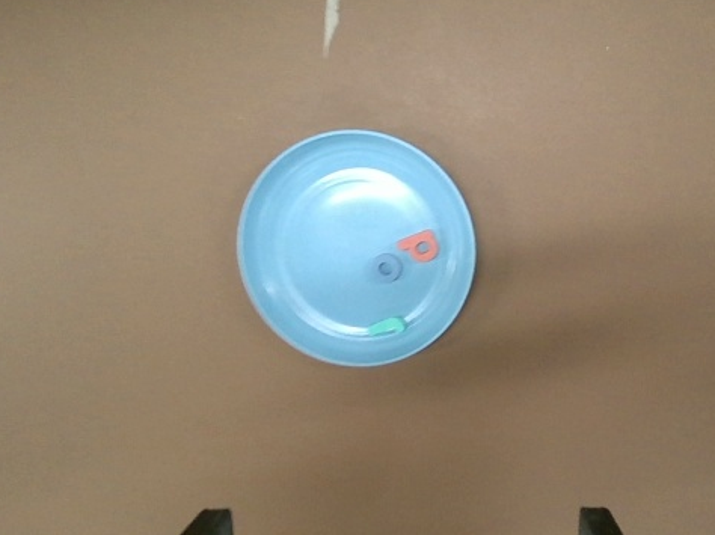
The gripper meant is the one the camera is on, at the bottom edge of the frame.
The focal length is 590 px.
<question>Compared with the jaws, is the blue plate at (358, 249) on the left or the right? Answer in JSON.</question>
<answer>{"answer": "left"}</answer>
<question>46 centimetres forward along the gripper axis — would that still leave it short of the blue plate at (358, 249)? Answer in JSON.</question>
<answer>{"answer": false}</answer>
